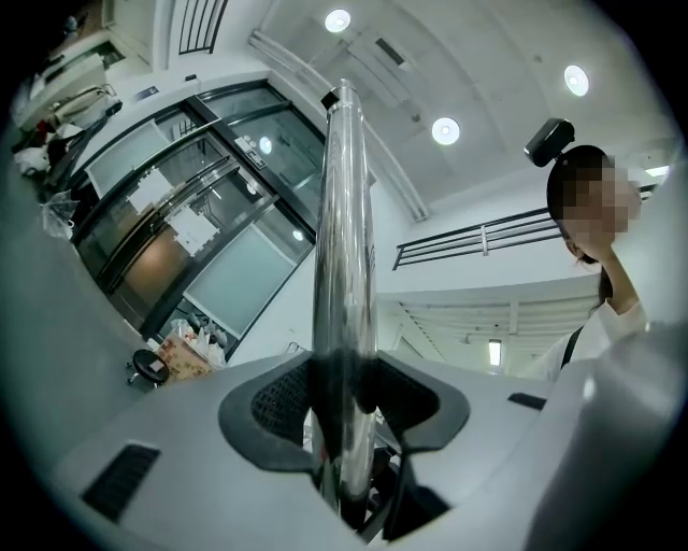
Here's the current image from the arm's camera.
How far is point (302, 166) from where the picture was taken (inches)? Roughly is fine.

105 inches

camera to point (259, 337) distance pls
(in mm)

1817 millimeters

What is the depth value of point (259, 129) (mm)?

2209 millimeters

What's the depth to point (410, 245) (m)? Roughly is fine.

3.13 meters

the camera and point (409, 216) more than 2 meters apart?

yes

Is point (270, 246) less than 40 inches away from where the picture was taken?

no

